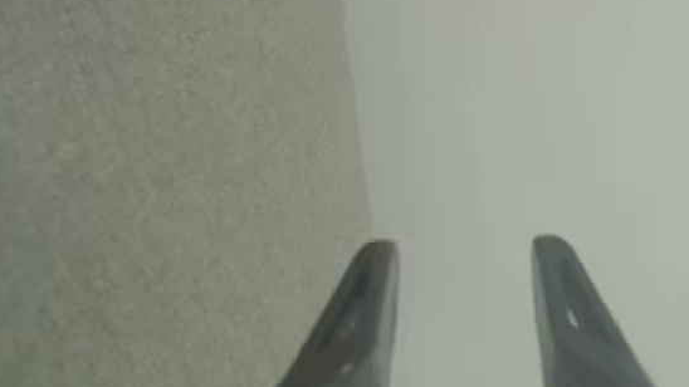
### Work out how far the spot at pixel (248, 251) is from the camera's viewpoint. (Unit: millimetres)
275 millimetres

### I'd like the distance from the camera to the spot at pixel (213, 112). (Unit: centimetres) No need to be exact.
25 centimetres

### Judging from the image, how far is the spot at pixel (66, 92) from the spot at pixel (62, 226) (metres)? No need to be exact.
0.03 metres

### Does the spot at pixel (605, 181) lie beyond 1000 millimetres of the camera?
No

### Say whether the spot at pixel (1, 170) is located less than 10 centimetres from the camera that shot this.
No

